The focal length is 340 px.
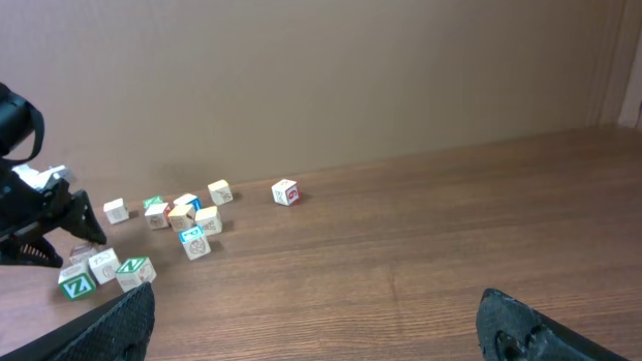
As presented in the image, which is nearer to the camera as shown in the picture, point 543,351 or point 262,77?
point 543,351

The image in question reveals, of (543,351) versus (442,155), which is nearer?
(543,351)

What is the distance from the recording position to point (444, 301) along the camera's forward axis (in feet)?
1.036

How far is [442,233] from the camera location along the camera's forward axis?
0.406m

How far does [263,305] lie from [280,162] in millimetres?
326

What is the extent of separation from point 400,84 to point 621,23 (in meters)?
0.360

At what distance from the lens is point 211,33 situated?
528 millimetres

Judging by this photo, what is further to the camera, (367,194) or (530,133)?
(530,133)

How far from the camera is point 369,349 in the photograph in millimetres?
284

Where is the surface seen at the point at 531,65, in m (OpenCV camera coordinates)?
(0.356, -0.194, 0.567)

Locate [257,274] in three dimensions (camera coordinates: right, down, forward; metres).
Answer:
(-0.074, 0.111, 0.394)

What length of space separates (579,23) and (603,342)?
1.676 ft

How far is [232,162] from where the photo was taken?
0.628 m

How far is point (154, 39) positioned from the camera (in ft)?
1.734

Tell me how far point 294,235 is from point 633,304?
13.60 inches

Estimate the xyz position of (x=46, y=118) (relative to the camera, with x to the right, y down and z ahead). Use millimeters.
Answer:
(-486, -110, 580)

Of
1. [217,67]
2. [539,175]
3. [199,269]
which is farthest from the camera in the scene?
[217,67]

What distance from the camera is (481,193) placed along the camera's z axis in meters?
0.469

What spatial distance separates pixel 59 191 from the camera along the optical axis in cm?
39.8

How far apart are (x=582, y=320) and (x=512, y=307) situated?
0.273m

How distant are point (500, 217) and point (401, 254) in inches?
5.49

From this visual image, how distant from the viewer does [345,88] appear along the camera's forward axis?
1.882 feet

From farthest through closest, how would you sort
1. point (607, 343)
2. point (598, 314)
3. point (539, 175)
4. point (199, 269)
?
1. point (539, 175)
2. point (199, 269)
3. point (598, 314)
4. point (607, 343)
